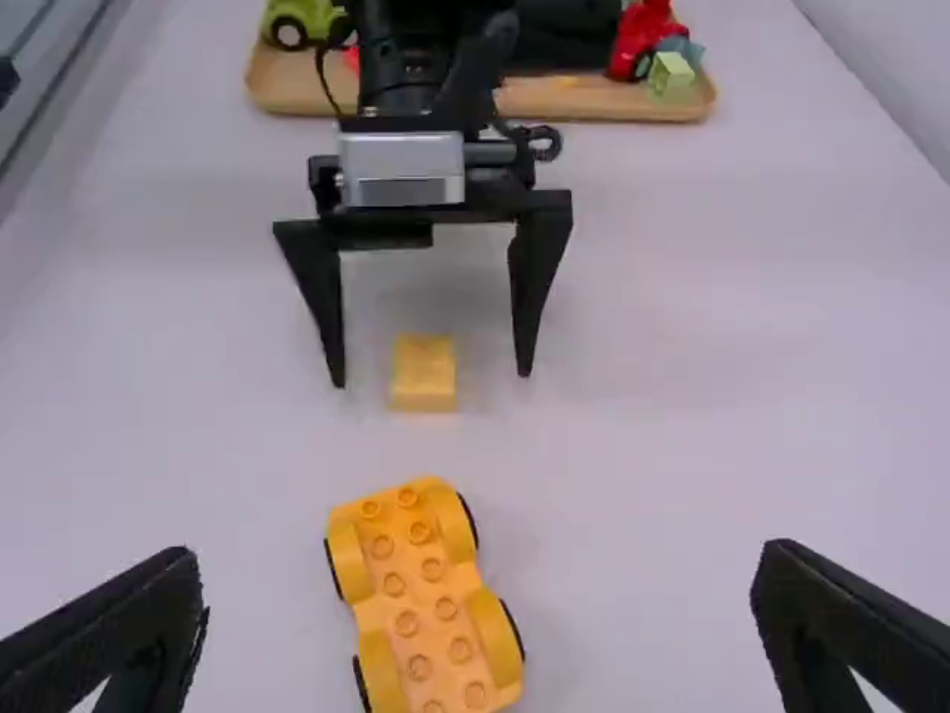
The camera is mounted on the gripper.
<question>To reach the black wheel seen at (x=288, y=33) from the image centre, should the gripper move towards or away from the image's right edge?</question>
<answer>away from</answer>
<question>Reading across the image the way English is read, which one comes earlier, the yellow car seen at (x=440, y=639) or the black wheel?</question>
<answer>the black wheel</answer>
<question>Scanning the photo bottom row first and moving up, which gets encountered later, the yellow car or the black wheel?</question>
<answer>the black wheel</answer>
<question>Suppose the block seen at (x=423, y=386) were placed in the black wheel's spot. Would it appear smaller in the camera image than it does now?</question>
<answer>yes</answer>
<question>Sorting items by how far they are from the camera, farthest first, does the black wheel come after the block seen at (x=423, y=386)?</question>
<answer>no</answer>
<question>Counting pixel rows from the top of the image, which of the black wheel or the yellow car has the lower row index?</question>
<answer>the black wheel</answer>
